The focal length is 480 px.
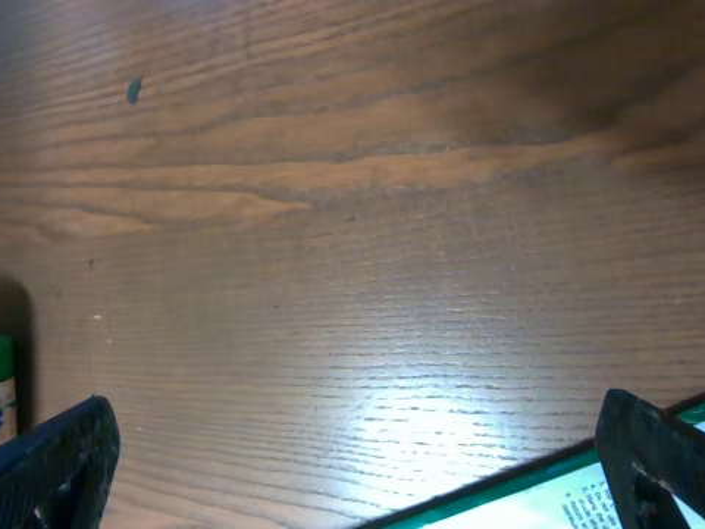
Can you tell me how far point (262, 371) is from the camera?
0.856 ft

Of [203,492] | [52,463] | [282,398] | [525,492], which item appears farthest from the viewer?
[203,492]

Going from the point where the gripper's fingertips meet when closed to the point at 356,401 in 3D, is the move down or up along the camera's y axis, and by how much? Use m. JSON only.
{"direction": "down", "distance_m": 0.035}

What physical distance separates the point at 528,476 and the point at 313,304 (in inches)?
5.00

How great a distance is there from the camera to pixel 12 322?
338mm

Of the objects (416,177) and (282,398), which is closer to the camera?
(416,177)

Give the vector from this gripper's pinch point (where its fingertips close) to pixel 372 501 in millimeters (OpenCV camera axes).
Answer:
(11, 85, 145)

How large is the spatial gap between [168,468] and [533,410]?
0.714 ft

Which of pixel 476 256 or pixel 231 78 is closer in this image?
pixel 476 256

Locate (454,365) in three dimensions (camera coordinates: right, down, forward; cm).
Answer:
(4.7, 4.7, 22.1)

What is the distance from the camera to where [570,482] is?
0.651ft

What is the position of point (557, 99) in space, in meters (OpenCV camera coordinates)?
(0.086, -0.069, 0.199)

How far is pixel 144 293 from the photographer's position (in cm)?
28.9

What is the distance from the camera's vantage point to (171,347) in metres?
0.28

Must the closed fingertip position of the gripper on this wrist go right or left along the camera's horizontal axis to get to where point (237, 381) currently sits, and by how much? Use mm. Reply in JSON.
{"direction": "left", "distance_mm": 64}

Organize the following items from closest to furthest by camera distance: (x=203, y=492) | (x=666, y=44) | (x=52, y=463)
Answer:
(x=52, y=463), (x=666, y=44), (x=203, y=492)

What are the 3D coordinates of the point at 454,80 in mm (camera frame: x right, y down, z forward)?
(46, -83, 215)

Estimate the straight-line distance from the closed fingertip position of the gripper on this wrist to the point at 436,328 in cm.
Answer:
13.5

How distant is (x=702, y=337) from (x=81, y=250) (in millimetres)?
338

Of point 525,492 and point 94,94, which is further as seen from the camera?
point 94,94

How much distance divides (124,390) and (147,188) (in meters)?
0.13

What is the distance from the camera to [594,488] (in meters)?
0.20

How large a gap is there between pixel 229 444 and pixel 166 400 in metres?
0.05

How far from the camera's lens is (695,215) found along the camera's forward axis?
7.22 inches

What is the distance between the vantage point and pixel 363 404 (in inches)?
9.42

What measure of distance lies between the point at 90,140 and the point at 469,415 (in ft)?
0.91

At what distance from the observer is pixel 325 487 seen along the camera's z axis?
250 millimetres
